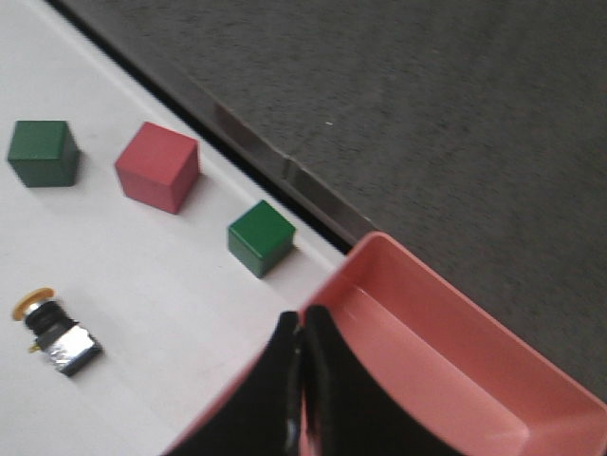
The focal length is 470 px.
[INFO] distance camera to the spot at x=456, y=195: 448 mm.
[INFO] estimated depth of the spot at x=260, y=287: 474 mm.
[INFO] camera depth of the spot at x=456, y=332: 415 mm.
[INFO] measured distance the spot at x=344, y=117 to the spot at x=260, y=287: 192 mm.
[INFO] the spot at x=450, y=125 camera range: 490 mm.
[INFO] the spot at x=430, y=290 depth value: 400 mm.
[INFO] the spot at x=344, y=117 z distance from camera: 473 mm.
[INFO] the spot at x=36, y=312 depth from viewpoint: 403 mm.
